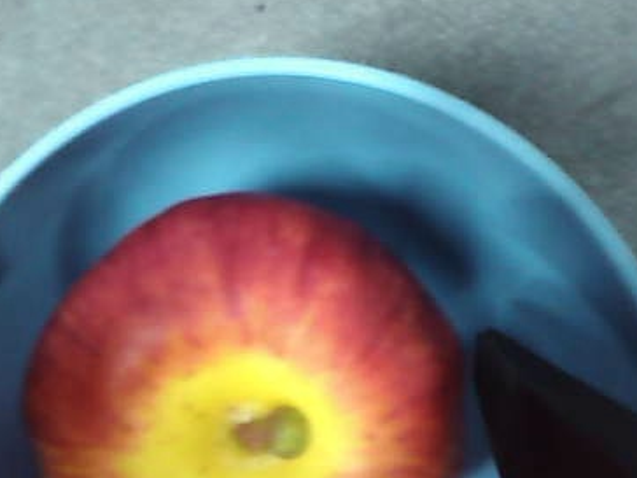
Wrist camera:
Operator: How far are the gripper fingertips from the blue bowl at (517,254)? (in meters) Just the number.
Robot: 0.054
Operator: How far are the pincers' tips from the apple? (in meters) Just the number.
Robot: 0.013
